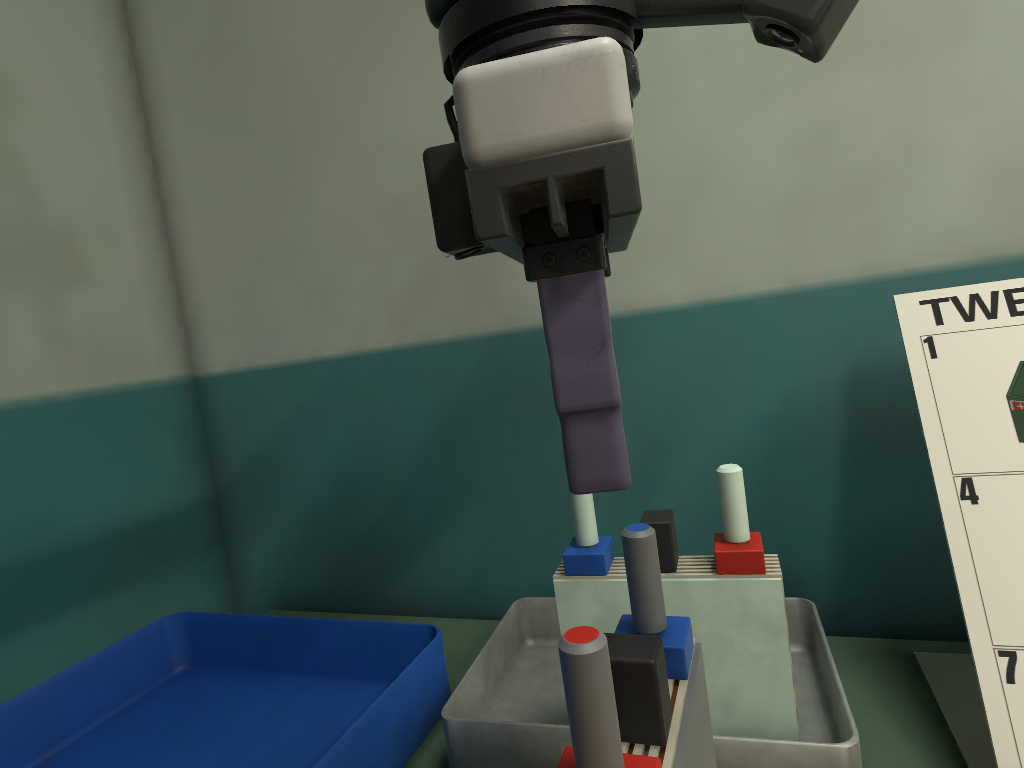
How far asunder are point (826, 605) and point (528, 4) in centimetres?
49.9

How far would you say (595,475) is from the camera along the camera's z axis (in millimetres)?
206

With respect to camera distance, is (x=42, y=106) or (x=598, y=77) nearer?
(x=598, y=77)

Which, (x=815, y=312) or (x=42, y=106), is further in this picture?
(x=42, y=106)

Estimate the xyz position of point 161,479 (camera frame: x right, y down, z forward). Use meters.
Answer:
(-0.381, 0.104, 0.674)

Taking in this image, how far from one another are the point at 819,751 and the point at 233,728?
41.7 cm

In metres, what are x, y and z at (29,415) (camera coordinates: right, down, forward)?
(-0.436, 0.028, 0.560)

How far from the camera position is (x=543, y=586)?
593 mm

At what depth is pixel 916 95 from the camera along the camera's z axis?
436 mm

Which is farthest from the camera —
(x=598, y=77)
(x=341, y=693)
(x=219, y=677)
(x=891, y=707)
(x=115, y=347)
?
(x=115, y=347)

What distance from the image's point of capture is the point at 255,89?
0.64 m

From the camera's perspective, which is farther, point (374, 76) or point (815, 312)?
point (374, 76)

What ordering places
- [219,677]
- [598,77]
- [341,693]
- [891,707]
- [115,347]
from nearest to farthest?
[598,77]
[891,707]
[341,693]
[219,677]
[115,347]

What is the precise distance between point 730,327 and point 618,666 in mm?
352

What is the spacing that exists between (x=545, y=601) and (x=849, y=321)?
33.4 cm

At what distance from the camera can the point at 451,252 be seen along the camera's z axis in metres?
0.22

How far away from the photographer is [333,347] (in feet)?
2.12

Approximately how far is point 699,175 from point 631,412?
20.2 cm

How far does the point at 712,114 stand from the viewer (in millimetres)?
485

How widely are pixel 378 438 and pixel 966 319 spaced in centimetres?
49.9

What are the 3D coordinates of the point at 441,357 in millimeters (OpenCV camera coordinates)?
(-68, -26, 601)

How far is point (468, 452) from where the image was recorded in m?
0.60

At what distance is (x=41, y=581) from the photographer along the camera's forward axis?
0.56 meters
